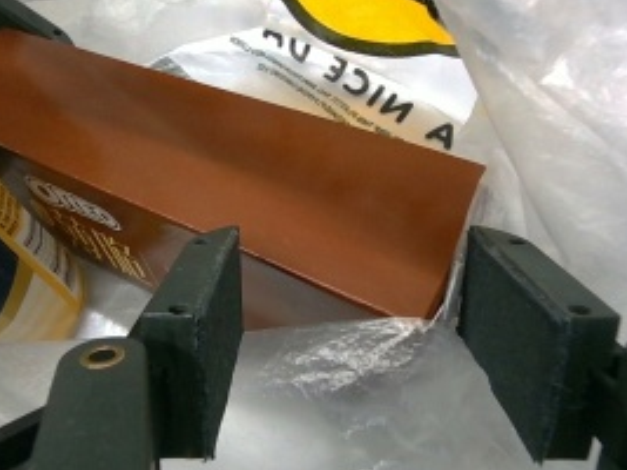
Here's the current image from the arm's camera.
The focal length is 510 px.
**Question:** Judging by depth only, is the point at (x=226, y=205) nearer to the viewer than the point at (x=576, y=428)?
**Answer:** No

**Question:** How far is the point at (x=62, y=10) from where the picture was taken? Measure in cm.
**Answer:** 26.0cm

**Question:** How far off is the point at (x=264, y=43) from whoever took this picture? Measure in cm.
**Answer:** 23.4cm

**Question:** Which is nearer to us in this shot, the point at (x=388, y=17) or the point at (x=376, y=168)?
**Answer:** The point at (x=376, y=168)

